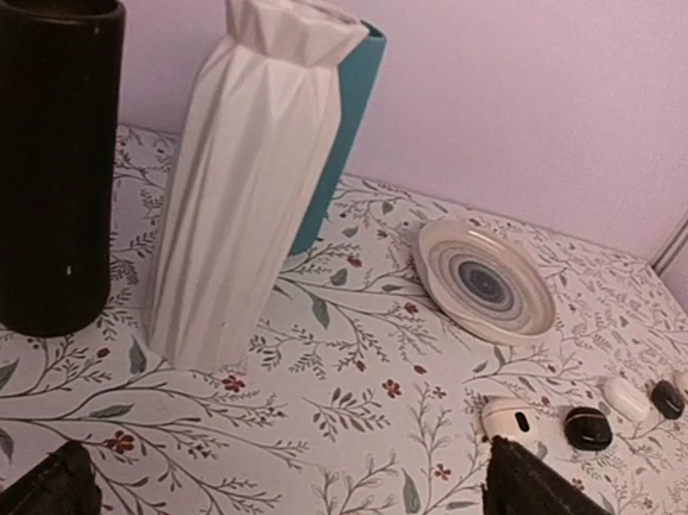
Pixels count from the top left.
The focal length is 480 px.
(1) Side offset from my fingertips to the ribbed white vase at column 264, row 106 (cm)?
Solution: left 1.2 cm
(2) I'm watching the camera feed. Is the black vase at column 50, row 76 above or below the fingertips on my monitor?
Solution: above
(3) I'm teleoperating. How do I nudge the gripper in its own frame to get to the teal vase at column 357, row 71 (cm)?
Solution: right 4.9 cm / up 5.0 cm / forward 29.4 cm
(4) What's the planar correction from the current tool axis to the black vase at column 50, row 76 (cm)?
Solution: left 11.1 cm / up 7.0 cm
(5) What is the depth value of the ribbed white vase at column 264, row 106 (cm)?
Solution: 20.3 cm
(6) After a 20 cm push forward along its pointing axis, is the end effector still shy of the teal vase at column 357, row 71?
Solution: yep
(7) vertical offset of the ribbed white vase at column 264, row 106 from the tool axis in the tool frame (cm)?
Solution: up 5.0 cm
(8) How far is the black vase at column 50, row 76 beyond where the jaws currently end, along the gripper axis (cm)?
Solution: 14.2 cm
